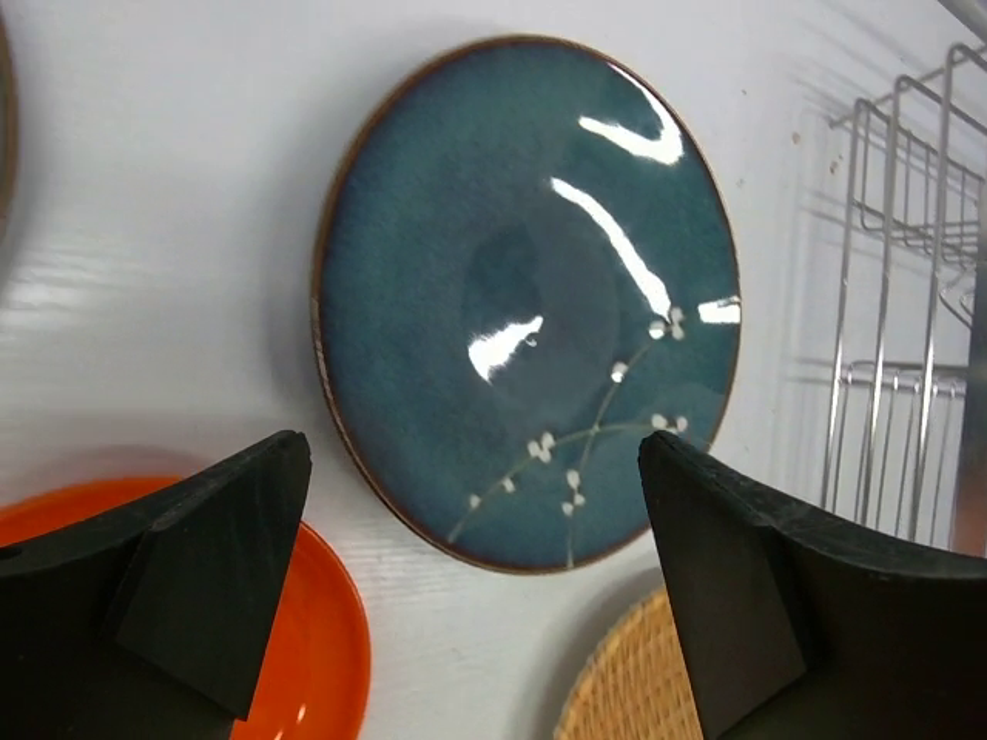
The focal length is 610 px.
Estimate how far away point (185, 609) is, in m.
0.093
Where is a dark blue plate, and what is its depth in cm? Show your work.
Position in the image: (526, 301)
Edges: (526, 37), (526, 571)
Size in pixels = 571 - 37 = 534 px
True size ≈ 20.5 cm
Depth = focal length · true size / size in pixels = 610 · 20.5 / 534 = 23.4 cm
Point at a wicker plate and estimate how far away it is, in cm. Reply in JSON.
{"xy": [633, 694], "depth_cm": 30.0}
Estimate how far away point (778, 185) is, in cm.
36.1
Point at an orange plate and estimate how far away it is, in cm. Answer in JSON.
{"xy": [313, 686], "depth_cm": 21.5}
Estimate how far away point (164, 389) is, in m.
0.192
